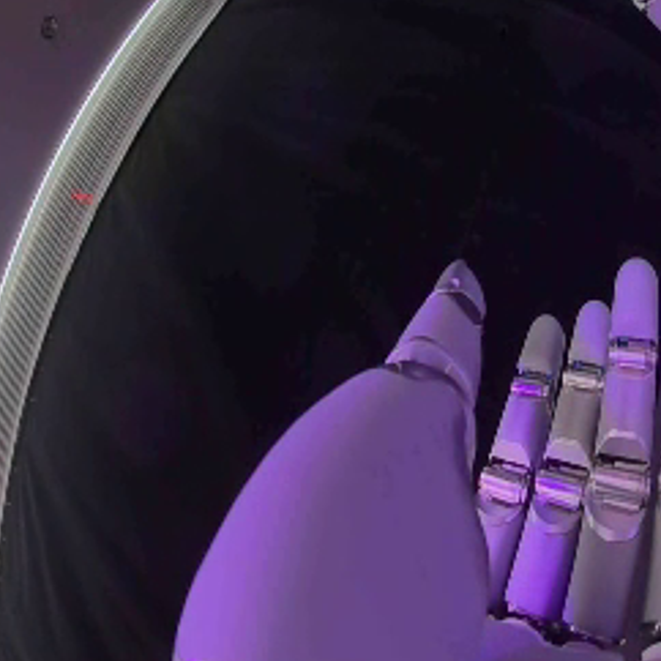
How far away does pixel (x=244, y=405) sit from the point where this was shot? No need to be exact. The camera is 72 centimetres from pixel (x=244, y=405).
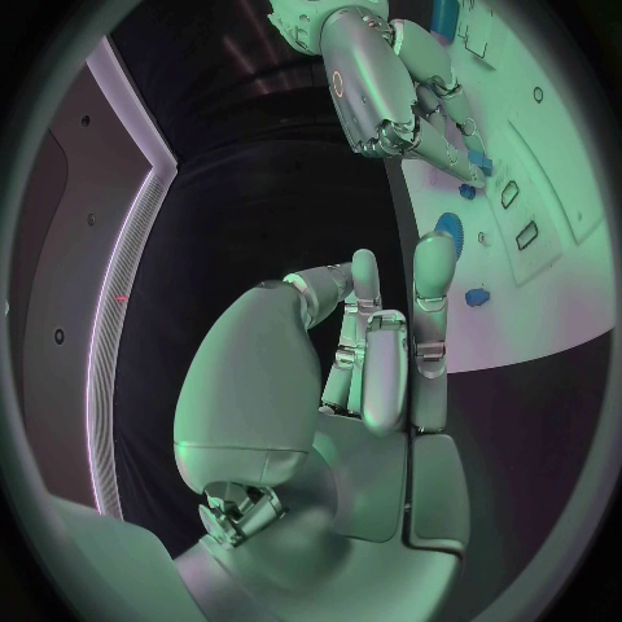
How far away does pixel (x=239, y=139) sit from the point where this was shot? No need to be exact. The camera is 107 centimetres from pixel (x=239, y=139).
